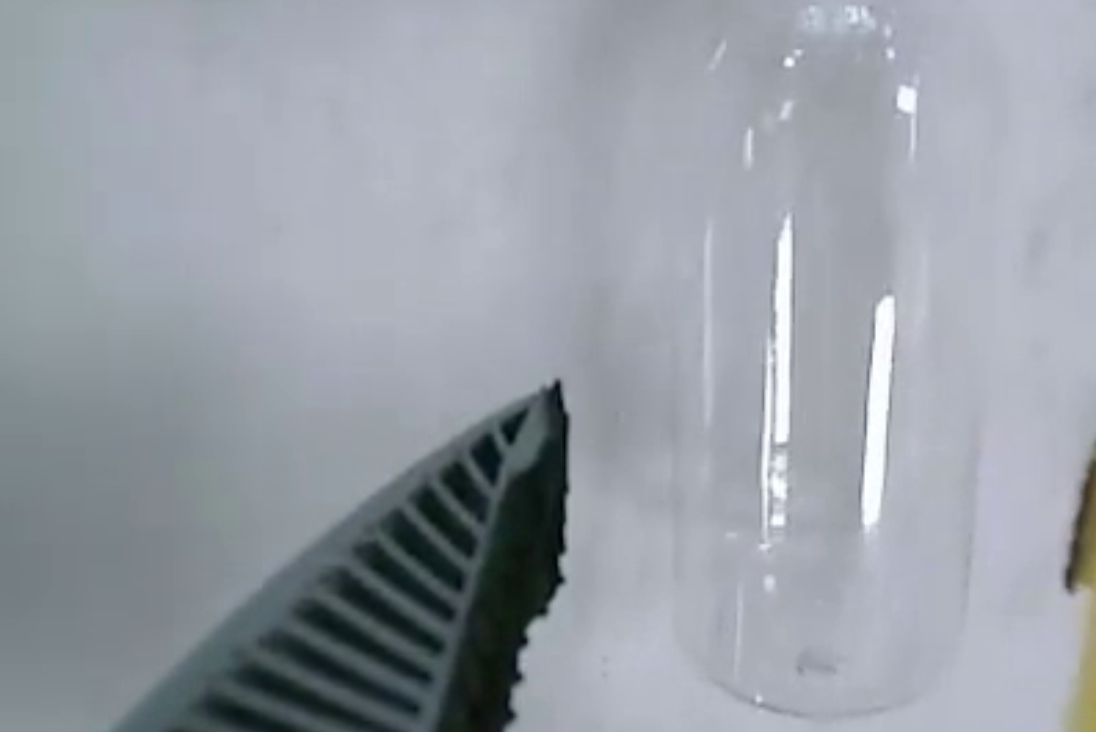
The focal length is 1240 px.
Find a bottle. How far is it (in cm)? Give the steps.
Position in the image: (846, 111)
Edges: (691, 272), (983, 295)
Span in the image = √((983 - 691)² + (295 - 272)²) = 293 px
Actual span ≈ 4.3 cm
Depth = focal length · actual span / span in the image = 1240 · 4.3 / 293 = 18.2 cm
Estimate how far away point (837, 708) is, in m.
0.207
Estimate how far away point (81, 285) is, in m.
0.189
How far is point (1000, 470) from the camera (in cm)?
19.3
